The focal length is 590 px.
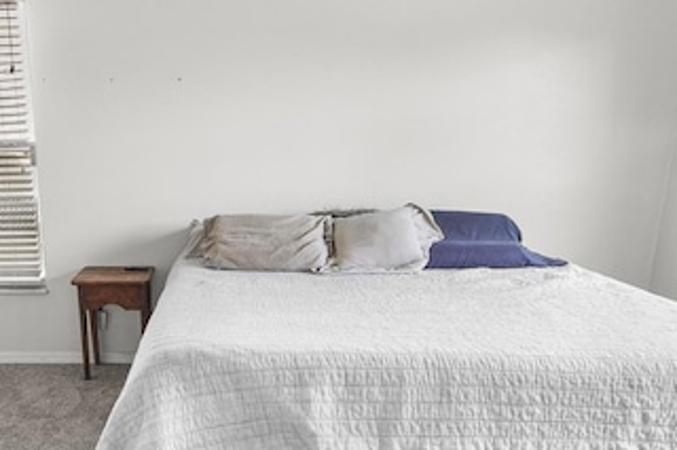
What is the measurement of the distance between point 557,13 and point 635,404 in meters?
2.36

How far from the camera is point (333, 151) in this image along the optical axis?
336 centimetres

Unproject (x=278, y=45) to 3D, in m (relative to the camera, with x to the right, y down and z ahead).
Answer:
(-0.34, -0.92, 3.26)

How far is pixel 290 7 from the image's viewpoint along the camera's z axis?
3257mm

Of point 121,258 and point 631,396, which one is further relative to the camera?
point 121,258

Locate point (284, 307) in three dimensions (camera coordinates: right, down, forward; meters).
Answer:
(-0.20, 0.30, 2.09)

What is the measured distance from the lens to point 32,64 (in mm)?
3039

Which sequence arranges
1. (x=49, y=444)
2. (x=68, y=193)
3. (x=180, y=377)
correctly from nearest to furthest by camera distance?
(x=180, y=377), (x=49, y=444), (x=68, y=193)

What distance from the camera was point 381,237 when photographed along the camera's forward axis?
9.50 feet

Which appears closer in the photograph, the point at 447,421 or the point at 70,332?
the point at 447,421

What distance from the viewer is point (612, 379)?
170 cm

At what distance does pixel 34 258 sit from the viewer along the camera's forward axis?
316 centimetres

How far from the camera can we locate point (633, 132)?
3.59 m

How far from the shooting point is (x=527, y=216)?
3557mm

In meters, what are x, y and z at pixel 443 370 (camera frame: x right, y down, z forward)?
(0.27, 0.40, 1.63)

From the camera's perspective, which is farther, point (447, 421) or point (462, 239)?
point (462, 239)

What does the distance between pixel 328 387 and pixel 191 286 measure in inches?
37.5

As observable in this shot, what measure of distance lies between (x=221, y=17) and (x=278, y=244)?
1.27 meters

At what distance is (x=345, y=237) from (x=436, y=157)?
845 mm

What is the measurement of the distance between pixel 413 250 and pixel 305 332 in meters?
1.22

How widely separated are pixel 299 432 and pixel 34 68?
254cm

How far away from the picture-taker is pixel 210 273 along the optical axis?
102 inches

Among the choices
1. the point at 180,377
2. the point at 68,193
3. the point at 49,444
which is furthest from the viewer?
the point at 68,193
